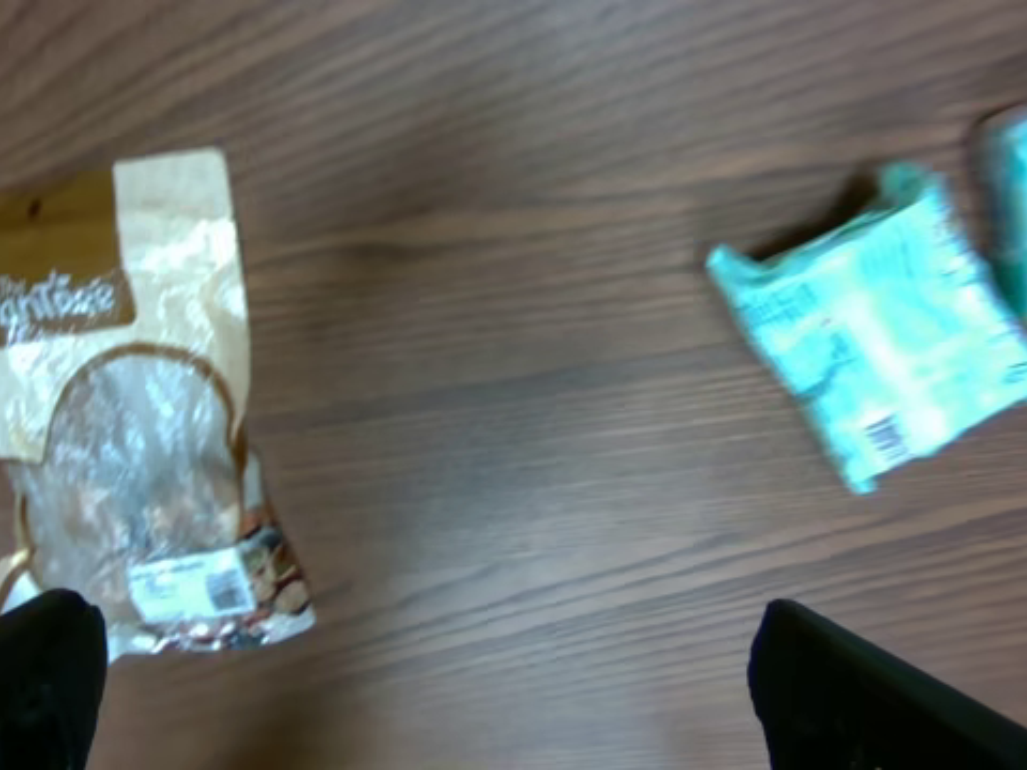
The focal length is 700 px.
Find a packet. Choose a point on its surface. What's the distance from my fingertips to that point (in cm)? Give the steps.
Where the fingertips would meet: pixel (414, 632), depth ≈ 9.5 cm
Packet: pixel (69, 281), depth ≈ 27.3 cm
Ahead = object depth - fingertip depth = 27.3 - 9.5 = 17.8 cm
Right of the fingertips ≈ -13.8 cm
Down from the fingertips ≈ -7.5 cm
Distance = sqrt(ahead^2 + right^2 + down^2) = sqrt(17.8^2 + (-13.8)^2 + (-7.5)^2) = 23.7 cm
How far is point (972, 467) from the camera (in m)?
0.288
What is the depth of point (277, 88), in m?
0.264
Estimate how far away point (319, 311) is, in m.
0.293
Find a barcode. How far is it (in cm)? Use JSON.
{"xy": [882, 430], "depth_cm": 26.3}
